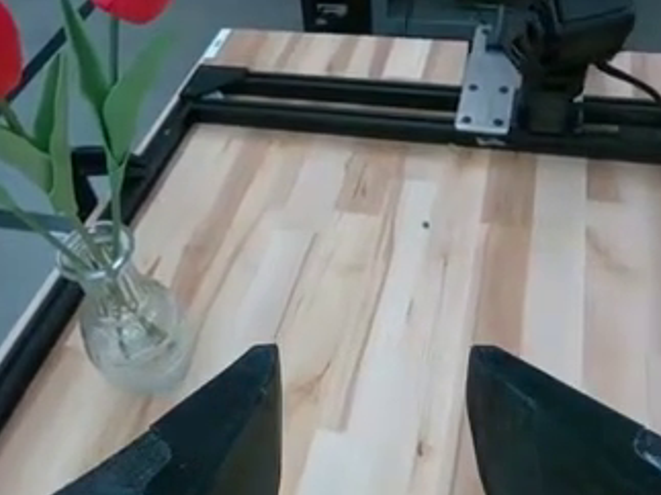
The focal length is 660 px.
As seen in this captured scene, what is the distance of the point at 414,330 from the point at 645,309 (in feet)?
0.578

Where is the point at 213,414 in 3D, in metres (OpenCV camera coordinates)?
(-0.014, 0.020, 0.078)

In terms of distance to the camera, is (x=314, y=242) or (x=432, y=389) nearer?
(x=432, y=389)

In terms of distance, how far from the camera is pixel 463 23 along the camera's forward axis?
202.0cm

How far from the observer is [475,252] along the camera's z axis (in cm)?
56.0

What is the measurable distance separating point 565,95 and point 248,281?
1.080 ft

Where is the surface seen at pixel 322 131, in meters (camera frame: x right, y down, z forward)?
(-0.009, -0.119, 0.686)

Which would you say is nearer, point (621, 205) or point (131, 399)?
point (131, 399)

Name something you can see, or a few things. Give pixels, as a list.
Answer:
- clear vase [127, 316]

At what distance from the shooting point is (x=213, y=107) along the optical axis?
70.8 cm

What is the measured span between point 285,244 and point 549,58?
276mm

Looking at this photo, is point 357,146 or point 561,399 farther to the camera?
point 357,146

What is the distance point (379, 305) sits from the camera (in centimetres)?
53.1

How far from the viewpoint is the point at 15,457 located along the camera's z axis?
1.516ft

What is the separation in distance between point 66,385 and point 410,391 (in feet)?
0.856

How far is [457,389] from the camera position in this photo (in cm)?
47.4

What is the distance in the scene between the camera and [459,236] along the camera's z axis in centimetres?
57.4

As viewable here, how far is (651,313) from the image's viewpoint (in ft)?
1.655
